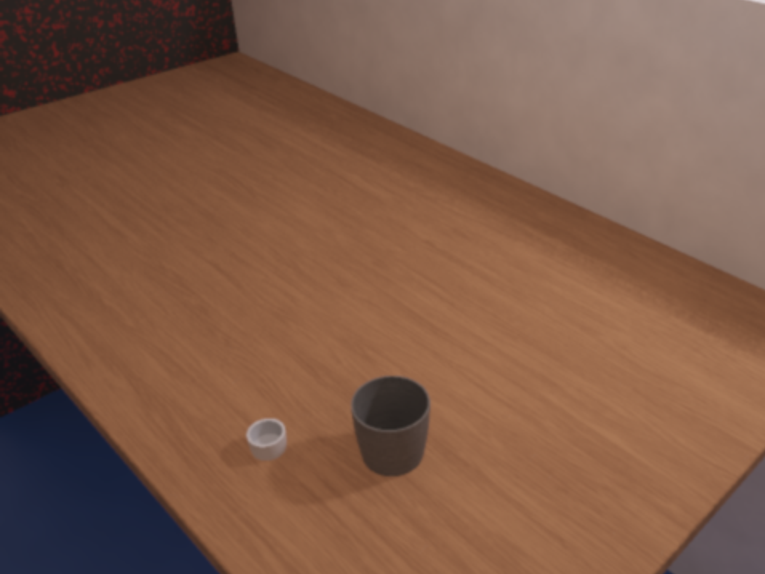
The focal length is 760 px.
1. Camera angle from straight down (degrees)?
54 deg
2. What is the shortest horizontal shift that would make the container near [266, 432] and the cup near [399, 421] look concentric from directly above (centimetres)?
15.6 cm
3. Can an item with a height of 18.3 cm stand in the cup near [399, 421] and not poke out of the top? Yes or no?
no
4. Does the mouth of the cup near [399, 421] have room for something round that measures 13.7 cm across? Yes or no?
no
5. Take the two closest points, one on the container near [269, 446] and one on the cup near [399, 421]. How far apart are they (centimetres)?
8.9 cm
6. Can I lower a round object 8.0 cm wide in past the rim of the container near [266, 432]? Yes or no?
no
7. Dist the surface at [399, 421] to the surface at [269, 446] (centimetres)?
16.3 cm
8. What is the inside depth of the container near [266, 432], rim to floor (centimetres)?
2.3 cm
